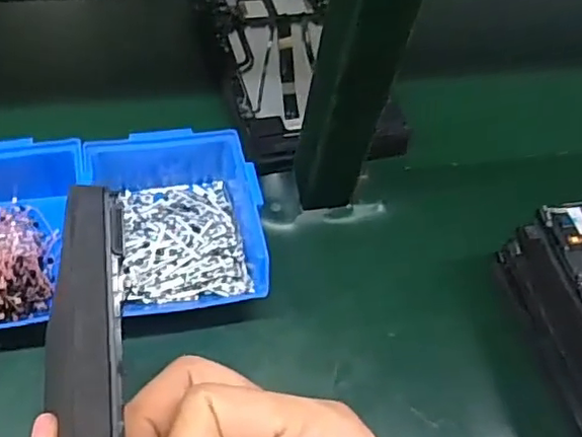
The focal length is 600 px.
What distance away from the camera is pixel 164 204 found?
0.50m

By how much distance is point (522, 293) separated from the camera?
1.595 feet

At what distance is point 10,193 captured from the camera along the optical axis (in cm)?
47.3

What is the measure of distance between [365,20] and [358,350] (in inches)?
9.20

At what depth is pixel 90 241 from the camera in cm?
17.9

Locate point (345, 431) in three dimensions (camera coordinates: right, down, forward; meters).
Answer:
(0.016, 0.064, 0.183)

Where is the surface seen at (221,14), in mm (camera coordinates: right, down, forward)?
(-75, -214, 633)

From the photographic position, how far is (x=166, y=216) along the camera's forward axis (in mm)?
485

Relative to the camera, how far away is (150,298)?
43.6cm

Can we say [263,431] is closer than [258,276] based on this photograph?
Yes

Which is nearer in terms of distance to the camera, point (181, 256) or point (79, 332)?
point (79, 332)

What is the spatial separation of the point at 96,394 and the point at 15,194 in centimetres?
36.3

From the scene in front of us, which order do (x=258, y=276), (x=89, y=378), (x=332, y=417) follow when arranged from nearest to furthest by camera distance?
(x=89, y=378)
(x=332, y=417)
(x=258, y=276)

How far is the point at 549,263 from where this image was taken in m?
0.45

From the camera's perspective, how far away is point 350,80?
0.39 m

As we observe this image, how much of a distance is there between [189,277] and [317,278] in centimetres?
10.4

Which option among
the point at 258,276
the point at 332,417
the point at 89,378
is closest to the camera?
the point at 89,378

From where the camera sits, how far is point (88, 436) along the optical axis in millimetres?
159

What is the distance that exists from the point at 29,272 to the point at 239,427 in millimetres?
313

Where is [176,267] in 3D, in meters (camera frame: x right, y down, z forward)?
(-0.088, 0.037, 0.452)

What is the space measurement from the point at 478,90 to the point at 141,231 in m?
0.40

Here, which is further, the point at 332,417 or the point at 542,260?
the point at 542,260

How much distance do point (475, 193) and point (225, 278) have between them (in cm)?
24.9
